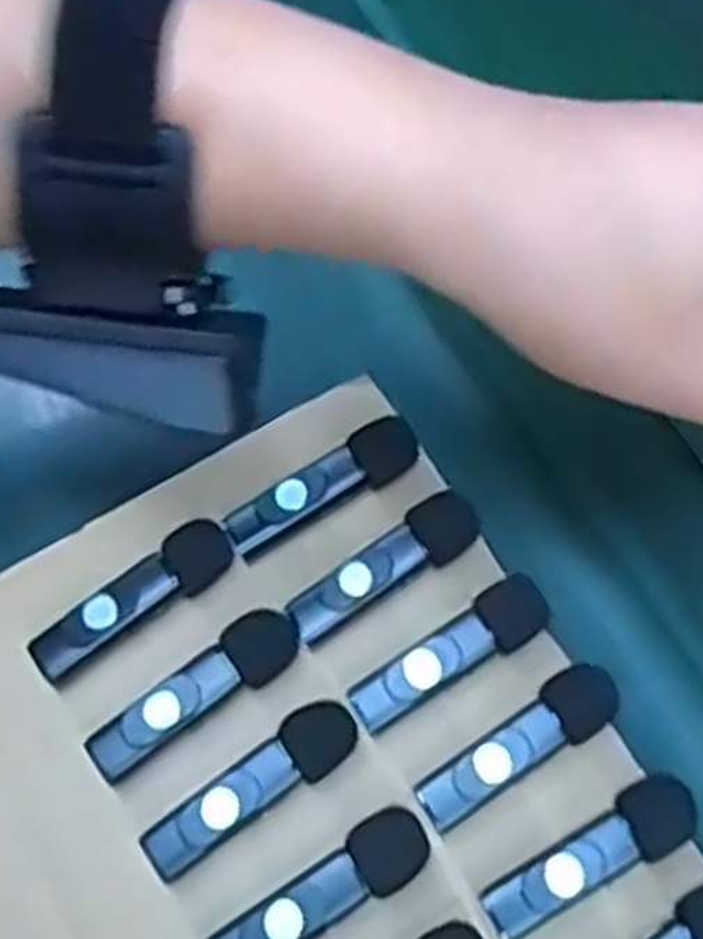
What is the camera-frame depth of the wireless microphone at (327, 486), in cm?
34.1
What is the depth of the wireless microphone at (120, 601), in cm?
32.6
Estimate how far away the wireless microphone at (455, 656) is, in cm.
32.1
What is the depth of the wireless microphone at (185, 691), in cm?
31.3
